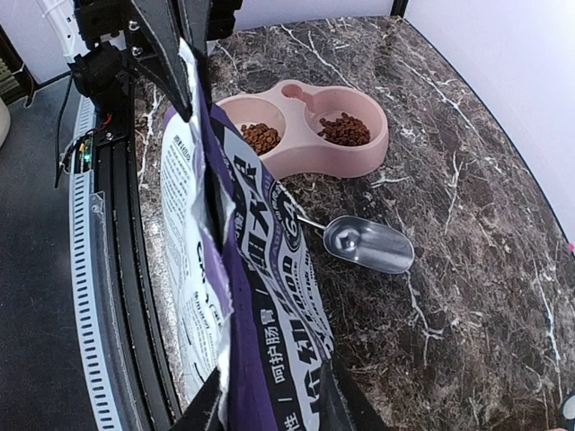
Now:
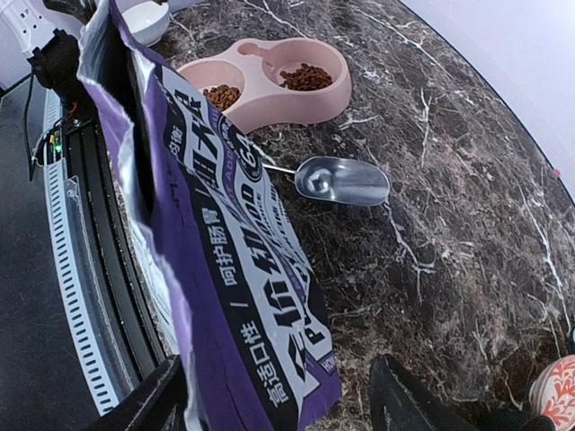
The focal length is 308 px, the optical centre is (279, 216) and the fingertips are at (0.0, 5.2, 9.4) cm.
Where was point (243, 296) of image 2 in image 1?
[288, 391]
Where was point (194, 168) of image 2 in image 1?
[249, 251]
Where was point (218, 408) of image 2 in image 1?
out of view
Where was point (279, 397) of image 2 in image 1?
out of view
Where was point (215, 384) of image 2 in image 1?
out of view
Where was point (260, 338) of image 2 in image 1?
[299, 427]
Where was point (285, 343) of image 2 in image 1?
[316, 427]
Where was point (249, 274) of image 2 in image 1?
[294, 369]
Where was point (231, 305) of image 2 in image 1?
[278, 401]
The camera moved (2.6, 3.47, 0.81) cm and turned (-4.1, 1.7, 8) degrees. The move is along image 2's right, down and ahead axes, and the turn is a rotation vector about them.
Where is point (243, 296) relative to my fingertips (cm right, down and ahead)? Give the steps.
Same point in image 1: (288, 391)
Lens distortion: too large to triangulate
Depth by eye ≈ 12.1 cm
Right of the camera = (x - centre x) · depth / focal length = (243 - 279) · 12.1 / 308 = -1.4 cm
Down from the camera = (y - centre y) · depth / focal length = (296 - 216) · 12.1 / 308 = 3.1 cm
Offset = (right, down, depth) - fingertips = (-1.4, 3.1, 12.1) - (0.0, 5.2, 9.4) = (-1.4, -2.1, 2.7) cm
Between the fingers? no
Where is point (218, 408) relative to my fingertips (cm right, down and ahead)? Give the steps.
Same point in image 1: out of view, so can't triangulate
Depth by eye ≈ 7.9 cm
Right of the camera ≈ -1.8 cm
Down from the camera ≈ 5.8 cm
Offset = (right, down, depth) - fingertips = (-1.8, 5.8, 7.9) - (0.0, 5.2, 9.4) = (-1.8, 0.6, -1.5) cm
Between the fingers? yes
